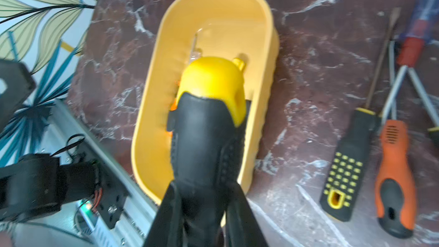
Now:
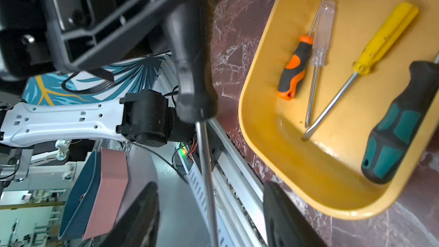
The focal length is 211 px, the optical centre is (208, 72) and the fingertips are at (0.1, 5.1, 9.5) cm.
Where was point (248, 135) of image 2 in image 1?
[143, 181]
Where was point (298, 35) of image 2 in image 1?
[176, 80]
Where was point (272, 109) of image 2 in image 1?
[164, 146]
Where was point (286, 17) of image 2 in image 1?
[164, 68]
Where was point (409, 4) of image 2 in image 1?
[238, 60]
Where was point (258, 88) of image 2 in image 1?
[149, 130]
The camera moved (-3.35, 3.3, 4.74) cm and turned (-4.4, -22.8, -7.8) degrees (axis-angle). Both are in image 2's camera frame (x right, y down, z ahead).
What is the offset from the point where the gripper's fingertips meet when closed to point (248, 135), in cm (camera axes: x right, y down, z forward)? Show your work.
Same point in image 1: (143, 181)
Lens distortion: small
Corrected for the turn = (143, 181) rotated by (4.4, 22.8, 7.8) degrees = (218, 153)
Shift in x = 218 - 248 = -30 px
Pixels from centre = 218 - 208 = 10 px
Depth = (focal length · move right - pixels from centre · move ahead) / shift = (211 · (-3.35) - 10 · 4.74) / (-30) = (-706.85 - 47.4) / (-30) = -754.25 / (-30) = 25.1 cm
Right of the camera ≈ 4.8 cm
Down from the camera ≈ 7.0 cm
From the fingertips = (right, down, depth) - fingertips = (4.8, 7.0, 25.1) - (0.1, 5.1, 9.5) = (4.7, 1.9, 15.6) cm
Between the fingers? no
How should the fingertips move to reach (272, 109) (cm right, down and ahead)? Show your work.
Same point in image 1: (164, 146)
Lens distortion: small
Corrected for the turn = (164, 146) rotated by (4.4, 22.8, 7.8) degrees = (241, 127)
Shift in x = 241 - 272 = -31 px
Pixels from centre = 241 - 208 = 33 px
Depth = (focal length · move right - pixels from centre · move ahead) / shift = (211 · (-3.35) - 33 · 4.74) / (-31) = (-706.85 - 156.42) / (-31) = -863.27 / (-31) = 27.8 cm
Right of the camera ≈ 8.5 cm
Down from the camera ≈ 4.5 cm
From the fingertips = (right, down, depth) - fingertips = (8.5, 4.5, 27.8) - (0.1, 5.1, 9.5) = (8.4, -0.6, 18.3) cm
Between the fingers? no
